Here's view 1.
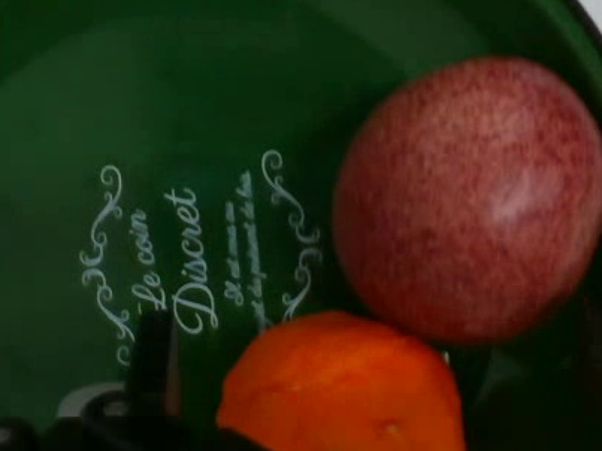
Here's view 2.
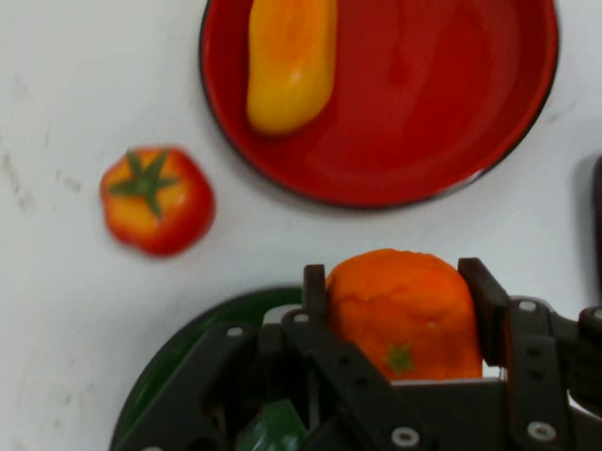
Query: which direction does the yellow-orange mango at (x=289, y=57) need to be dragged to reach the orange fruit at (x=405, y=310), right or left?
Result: Right.
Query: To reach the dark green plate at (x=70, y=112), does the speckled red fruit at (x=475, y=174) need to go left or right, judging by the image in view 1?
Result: Left.
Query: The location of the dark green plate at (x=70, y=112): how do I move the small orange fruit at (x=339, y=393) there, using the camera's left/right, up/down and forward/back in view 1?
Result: 6.4 centimeters to the left / 6.4 centimeters up / 6.6 centimeters forward.
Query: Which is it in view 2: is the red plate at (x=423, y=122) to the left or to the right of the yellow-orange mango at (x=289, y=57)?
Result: Right.
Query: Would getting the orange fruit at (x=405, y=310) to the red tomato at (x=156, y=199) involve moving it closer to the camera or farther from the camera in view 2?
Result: Farther.
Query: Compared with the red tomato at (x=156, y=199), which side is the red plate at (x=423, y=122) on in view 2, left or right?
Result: Right.
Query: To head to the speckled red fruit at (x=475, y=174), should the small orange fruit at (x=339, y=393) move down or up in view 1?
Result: Up.
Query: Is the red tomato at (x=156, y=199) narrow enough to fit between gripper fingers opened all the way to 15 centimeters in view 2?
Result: Yes.
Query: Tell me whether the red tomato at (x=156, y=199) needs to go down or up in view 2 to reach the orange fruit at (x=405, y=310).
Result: Down.
